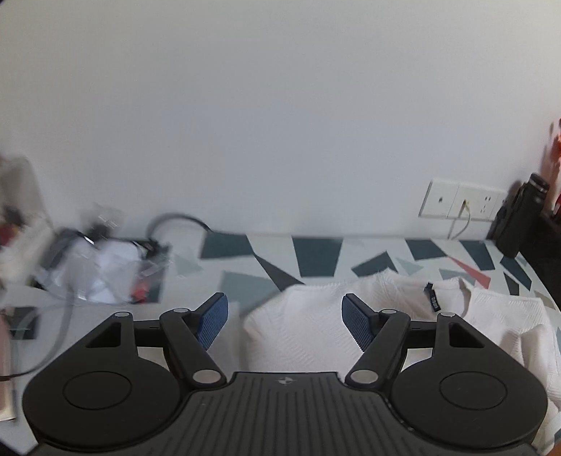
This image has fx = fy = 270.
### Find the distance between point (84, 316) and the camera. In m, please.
approximately 0.353 metres

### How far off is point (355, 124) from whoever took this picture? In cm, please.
approximately 45.9 centimetres

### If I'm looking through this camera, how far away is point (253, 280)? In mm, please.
approximately 467 millimetres

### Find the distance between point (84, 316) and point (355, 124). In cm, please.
approximately 59.1 centimetres

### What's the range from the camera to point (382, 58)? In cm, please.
approximately 38.7 centimetres

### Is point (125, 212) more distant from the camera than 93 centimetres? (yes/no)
no

